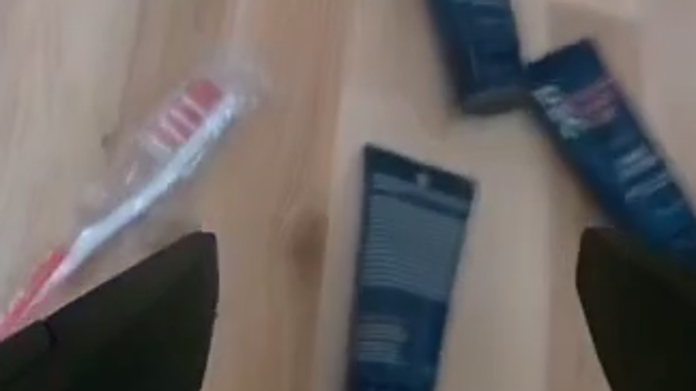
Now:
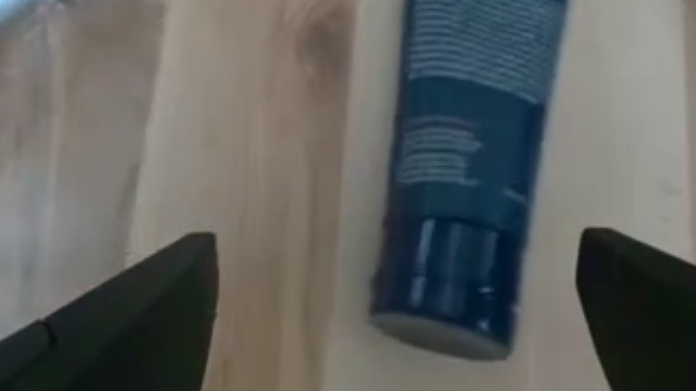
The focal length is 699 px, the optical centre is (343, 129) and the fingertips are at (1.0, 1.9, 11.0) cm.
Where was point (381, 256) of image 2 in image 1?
out of view
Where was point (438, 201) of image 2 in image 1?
[379, 376]
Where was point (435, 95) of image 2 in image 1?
[378, 300]
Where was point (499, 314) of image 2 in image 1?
out of view
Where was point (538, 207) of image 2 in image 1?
[441, 377]
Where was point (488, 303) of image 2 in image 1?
out of view
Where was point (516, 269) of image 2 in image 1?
out of view
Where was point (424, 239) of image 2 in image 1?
out of view
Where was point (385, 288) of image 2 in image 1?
out of view
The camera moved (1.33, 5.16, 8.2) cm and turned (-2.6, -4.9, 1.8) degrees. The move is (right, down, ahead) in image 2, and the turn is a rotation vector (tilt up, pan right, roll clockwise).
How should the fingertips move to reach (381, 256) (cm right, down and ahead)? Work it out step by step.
Same point in image 1: out of view, so can't triangulate
Estimated depth ≈ 13.6 cm
Right of the camera = (x - centre x) · depth / focal length = (381 - 343) · 13.6 / 699 = 0.7 cm
Down from the camera = (y - centre y) · depth / focal length = (256 - 129) · 13.6 / 699 = 2.5 cm
Offset = (right, down, depth) - fingertips = (0.7, 2.5, 13.6) - (1.0, 1.9, 11.0) = (-0.3, 0.6, 2.6) cm
If I closed now, would that point be between the fingertips? no
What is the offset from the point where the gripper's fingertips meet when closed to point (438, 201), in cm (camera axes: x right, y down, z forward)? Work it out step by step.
Same point in image 1: (379, 376)
Lens distortion: small
Without the rotation = (379, 376) rotated by (2.6, 4.9, -1.8) degrees = (446, 341)
Parallax in y = 341 - 201 = 140 px
Pixels from centre = 341 - 129 = 212 px
Depth = (focal length · move down - pixels from centre · move ahead) / parallax = (699 · 5.16 - 212 · 8.2) / 140 = (3606.84 - 1738.4) / 140 = 1868.44 / 140 = 13.3 cm
Right of the camera = (x - centre x) · depth / focal length = (438 - 343) · 13.3 / 699 = 1.8 cm
Down from the camera = (y - centre y) · depth / focal length = (201 - 129) · 13.3 / 699 = 1.4 cm
Offset = (right, down, depth) - fingertips = (1.8, 1.4, 13.3) - (1.0, 1.9, 11.0) = (0.8, -0.5, 2.3) cm
If I closed now, would that point be between the fingertips? no
